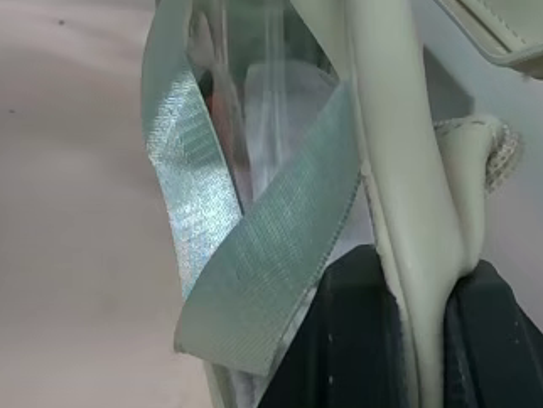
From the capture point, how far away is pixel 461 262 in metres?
0.079

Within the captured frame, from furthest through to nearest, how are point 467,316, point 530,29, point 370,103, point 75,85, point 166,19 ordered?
1. point 75,85
2. point 166,19
3. point 530,29
4. point 370,103
5. point 467,316

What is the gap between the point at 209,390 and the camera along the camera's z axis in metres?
0.222

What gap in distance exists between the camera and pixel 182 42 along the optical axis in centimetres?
21.7

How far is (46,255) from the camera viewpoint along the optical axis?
0.261 meters

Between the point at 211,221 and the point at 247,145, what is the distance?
25 millimetres

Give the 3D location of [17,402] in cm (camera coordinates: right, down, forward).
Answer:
(-7.8, 6.1, 21.4)

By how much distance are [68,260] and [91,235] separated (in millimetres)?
15

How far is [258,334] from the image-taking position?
0.139 m

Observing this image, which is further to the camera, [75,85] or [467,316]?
[75,85]

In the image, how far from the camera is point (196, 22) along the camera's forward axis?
0.217m

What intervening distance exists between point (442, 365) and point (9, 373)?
0.184 meters

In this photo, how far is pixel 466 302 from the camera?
7.4 cm

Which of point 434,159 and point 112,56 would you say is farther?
point 112,56

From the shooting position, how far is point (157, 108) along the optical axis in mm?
223

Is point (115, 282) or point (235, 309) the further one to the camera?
point (115, 282)

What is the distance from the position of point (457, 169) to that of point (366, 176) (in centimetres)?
1.2

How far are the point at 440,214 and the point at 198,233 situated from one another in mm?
134

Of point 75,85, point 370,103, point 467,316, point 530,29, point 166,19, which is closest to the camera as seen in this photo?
point 467,316

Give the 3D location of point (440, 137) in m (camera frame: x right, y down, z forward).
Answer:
(0.024, -0.010, 0.094)

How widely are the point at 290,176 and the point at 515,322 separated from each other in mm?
54

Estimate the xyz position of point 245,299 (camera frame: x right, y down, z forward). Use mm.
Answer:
(-5, 19, 137)

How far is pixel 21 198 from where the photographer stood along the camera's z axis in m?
0.283
